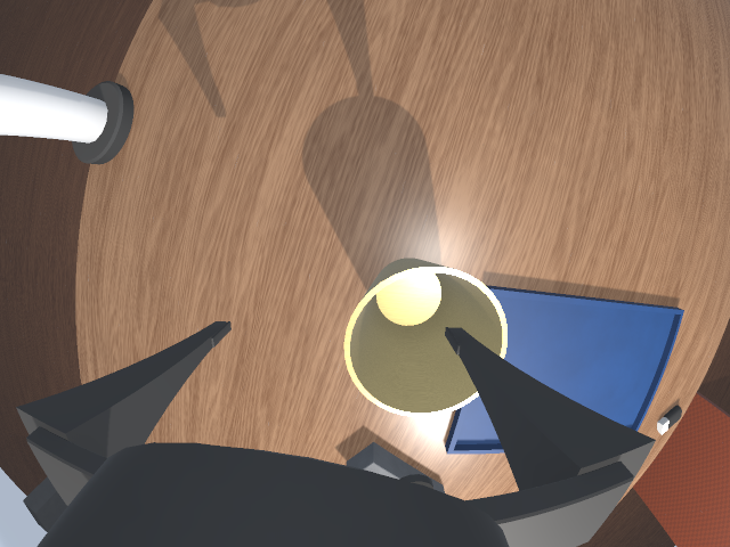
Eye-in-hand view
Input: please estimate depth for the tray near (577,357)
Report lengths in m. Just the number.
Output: 0.264
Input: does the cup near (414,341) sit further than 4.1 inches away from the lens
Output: yes
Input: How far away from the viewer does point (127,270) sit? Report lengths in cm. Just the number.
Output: 26.7
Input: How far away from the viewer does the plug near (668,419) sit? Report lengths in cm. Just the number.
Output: 27.0
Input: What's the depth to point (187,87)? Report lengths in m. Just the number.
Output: 0.229
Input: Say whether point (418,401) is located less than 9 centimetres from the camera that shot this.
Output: no
